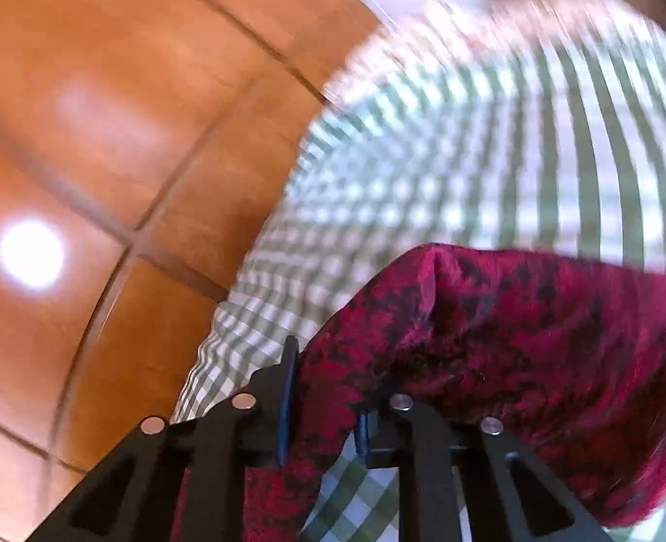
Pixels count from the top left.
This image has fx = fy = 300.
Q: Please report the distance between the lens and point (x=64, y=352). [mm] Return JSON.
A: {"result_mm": 304}
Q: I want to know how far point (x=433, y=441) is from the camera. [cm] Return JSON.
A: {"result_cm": 6.1}
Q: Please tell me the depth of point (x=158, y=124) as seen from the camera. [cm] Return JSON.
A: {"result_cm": 38.1}
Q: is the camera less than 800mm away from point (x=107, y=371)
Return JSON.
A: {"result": true}
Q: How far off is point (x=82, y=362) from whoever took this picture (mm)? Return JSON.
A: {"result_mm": 323}
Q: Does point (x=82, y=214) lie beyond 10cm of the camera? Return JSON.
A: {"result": true}
